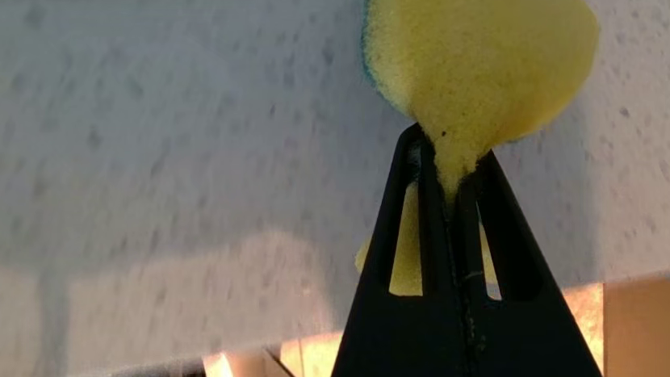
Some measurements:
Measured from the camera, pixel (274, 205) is 14.3 centimeters away.
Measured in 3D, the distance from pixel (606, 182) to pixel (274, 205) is 10.0 centimeters.
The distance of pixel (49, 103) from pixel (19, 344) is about 6.1 centimeters.
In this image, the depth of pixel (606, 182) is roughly 15.2 centimeters.
